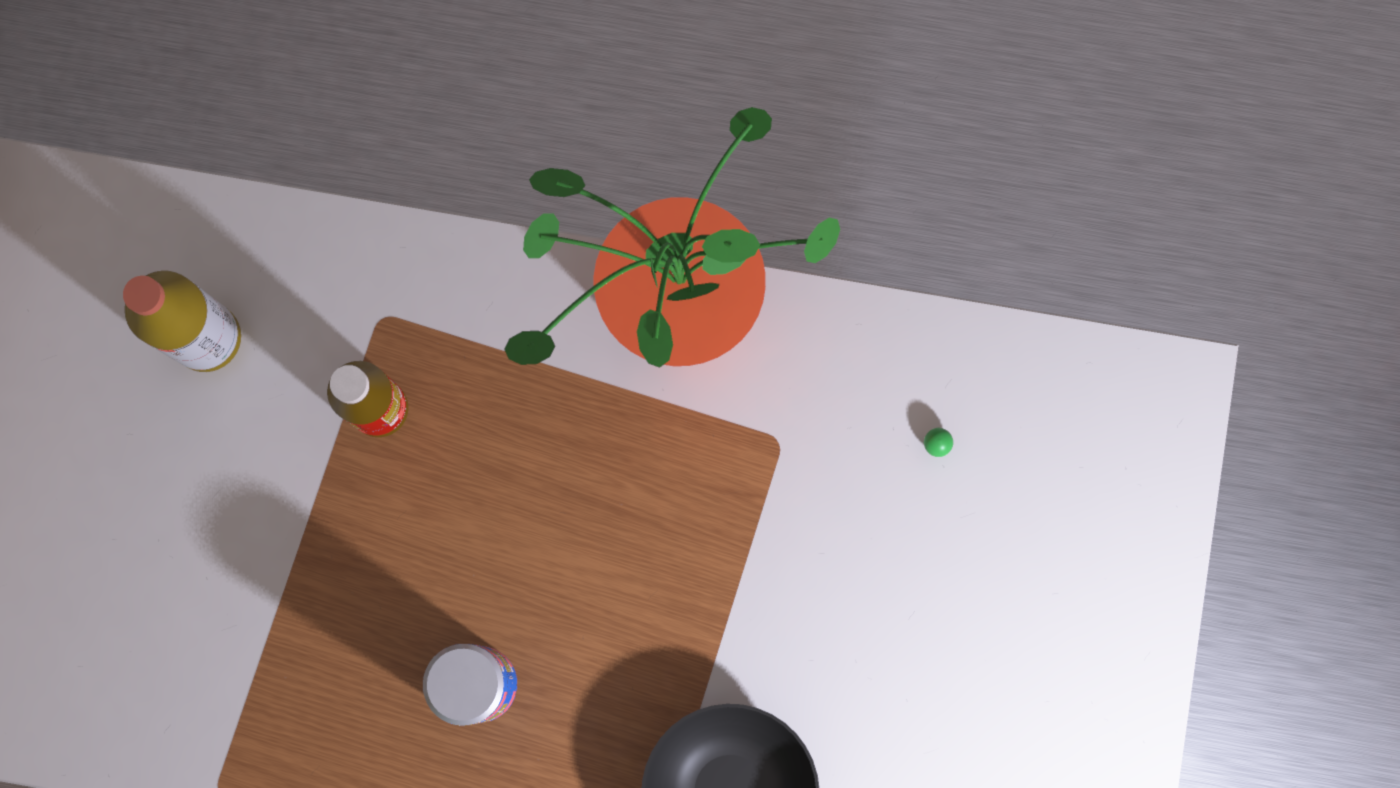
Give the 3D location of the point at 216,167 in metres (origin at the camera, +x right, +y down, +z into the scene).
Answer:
(-0.627, -0.294, 2.587)

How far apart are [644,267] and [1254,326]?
1.160 m

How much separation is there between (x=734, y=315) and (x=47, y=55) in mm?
1352

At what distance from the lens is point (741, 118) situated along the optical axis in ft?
4.712

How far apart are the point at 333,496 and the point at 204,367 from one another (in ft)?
0.528

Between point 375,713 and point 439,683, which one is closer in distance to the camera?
point 439,683

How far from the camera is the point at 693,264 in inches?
65.55

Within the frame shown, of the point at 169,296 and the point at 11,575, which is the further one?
the point at 11,575

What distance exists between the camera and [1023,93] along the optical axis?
259.2cm

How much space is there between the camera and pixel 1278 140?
2580 millimetres

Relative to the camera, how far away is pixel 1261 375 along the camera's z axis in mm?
2537

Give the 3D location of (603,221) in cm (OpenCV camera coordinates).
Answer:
(-12.5, -22.3, 257.3)

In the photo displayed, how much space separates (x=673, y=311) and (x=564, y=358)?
165 mm

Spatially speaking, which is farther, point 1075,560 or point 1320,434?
point 1320,434

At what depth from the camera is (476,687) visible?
5.327ft

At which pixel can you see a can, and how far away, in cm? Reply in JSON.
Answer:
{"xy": [469, 684], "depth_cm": 162.4}

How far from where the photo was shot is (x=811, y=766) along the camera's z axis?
5.523ft

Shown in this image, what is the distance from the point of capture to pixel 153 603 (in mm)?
1758
